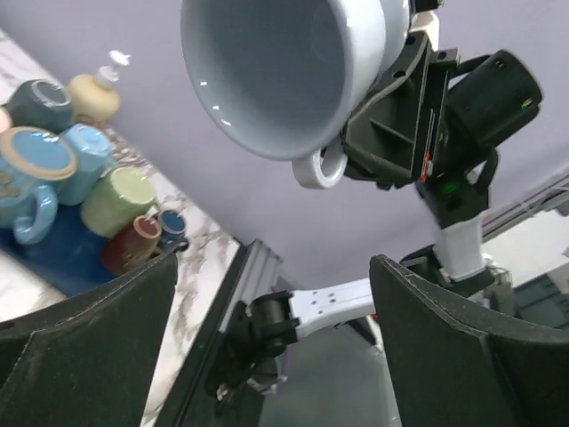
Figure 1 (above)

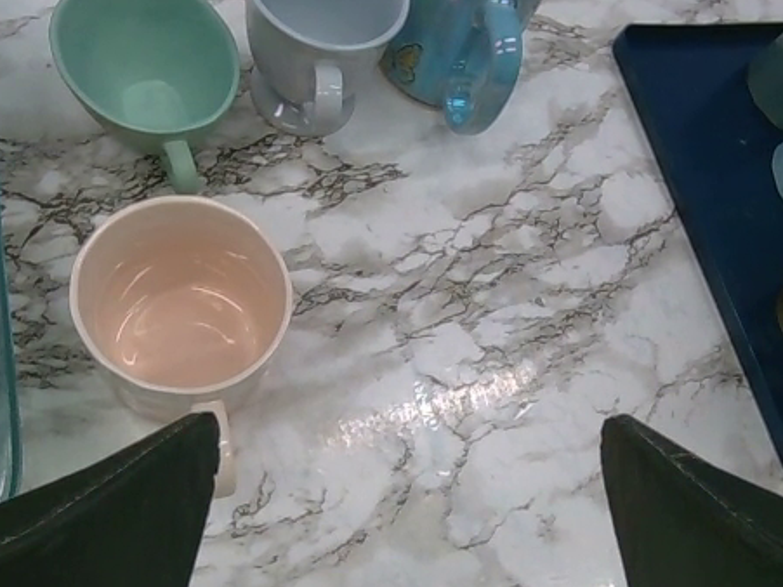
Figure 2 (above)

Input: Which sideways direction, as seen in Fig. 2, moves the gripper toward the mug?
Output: left
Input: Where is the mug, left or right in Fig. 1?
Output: left
